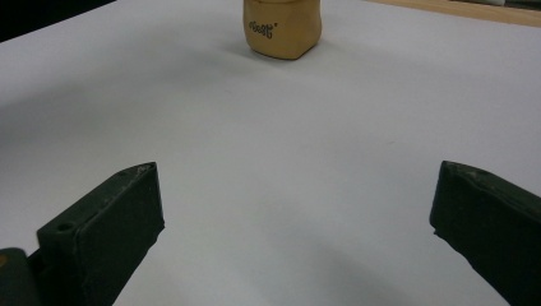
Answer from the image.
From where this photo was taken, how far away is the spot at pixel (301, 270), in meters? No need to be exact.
Depth: 0.14 meters.
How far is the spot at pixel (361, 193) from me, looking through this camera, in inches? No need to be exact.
Around 7 inches.
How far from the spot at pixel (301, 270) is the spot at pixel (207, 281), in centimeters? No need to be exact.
Roughly 5 centimeters.
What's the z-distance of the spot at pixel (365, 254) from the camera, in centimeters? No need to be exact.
The depth is 14 centimeters.
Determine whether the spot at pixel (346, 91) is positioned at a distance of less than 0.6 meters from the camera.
Yes
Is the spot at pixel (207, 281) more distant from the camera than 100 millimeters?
Yes
